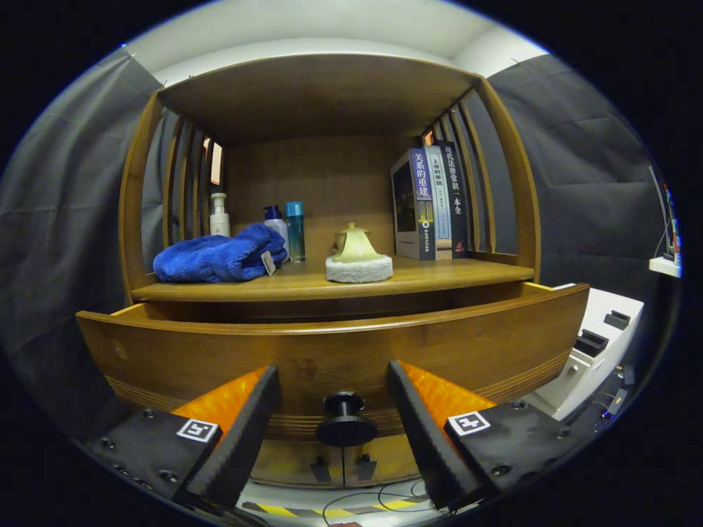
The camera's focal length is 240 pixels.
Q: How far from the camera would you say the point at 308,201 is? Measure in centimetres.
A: 60.5cm or so.
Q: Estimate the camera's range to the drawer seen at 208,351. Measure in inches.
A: The depth is 5.1in.
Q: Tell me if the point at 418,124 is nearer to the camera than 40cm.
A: No.
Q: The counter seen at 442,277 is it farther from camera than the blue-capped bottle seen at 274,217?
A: No.
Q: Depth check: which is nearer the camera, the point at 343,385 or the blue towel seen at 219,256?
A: The point at 343,385 is nearer.
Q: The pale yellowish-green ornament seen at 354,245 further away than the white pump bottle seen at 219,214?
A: No.
